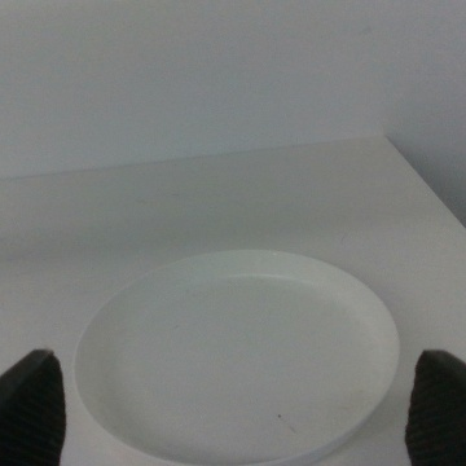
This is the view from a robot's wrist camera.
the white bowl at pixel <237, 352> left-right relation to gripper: Right
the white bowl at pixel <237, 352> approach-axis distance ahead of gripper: 0.210 m
